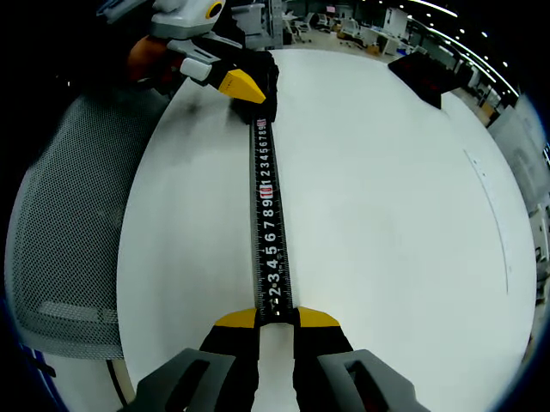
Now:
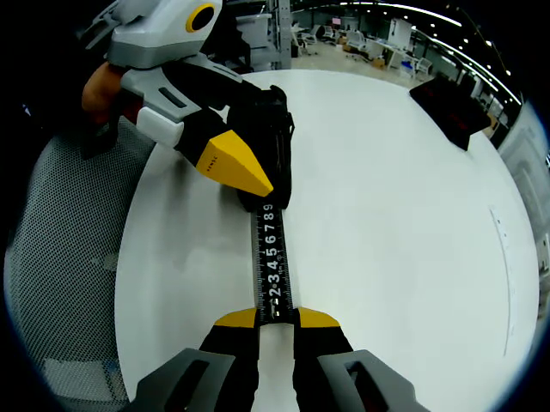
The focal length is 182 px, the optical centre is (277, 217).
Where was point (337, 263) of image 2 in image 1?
[318, 150]
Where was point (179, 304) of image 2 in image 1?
[190, 187]
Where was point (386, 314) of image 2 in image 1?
[365, 188]
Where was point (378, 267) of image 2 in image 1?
[352, 156]
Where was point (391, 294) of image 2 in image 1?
[366, 175]
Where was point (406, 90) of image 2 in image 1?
[385, 64]
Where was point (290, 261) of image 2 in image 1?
[281, 150]
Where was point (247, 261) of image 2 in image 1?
[249, 150]
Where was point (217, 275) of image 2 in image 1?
[226, 161]
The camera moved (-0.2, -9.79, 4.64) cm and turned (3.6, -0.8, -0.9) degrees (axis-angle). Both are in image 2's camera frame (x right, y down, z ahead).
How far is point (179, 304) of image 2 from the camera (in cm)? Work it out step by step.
Match in image 1: (190, 187)
Lens distortion: too large to triangulate
Depth by eye ≈ 12.9 cm
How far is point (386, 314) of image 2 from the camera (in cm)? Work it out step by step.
Match in image 1: (365, 188)
Lens distortion: too large to triangulate
Depth by eye ≈ 11.6 cm
